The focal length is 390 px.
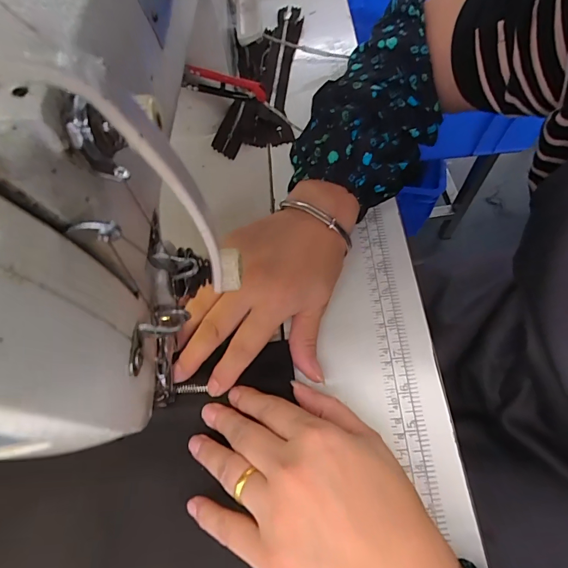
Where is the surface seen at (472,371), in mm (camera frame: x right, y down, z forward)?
(212, 98, 435)

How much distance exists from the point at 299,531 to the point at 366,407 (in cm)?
10.7

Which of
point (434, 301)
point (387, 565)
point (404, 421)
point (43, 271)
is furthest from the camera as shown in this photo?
point (434, 301)

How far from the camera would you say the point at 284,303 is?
25.3 centimetres

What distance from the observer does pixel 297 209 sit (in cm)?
28.1

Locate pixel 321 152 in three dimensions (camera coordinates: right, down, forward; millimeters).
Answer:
(29, -102, 301)

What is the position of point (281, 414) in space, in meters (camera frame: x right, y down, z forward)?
(-0.001, 0.078, 0.231)

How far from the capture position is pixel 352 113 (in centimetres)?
29.6

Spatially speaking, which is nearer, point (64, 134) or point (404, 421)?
point (64, 134)

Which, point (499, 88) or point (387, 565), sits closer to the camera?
point (387, 565)

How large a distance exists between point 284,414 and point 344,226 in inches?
5.49

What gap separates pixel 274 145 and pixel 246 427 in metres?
0.27

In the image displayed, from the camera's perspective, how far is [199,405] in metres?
0.28

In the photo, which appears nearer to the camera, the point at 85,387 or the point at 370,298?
the point at 85,387

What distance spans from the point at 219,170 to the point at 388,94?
0.552ft

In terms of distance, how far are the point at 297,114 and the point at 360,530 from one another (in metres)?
0.38

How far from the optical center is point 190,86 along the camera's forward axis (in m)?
0.34

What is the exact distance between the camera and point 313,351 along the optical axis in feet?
0.89

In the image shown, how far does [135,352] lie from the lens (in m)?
0.14

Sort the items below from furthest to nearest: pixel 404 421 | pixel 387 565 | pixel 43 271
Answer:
pixel 404 421
pixel 387 565
pixel 43 271

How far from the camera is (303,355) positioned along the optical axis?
0.879 ft

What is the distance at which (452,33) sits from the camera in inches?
12.20

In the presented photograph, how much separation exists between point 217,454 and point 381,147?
0.807 ft
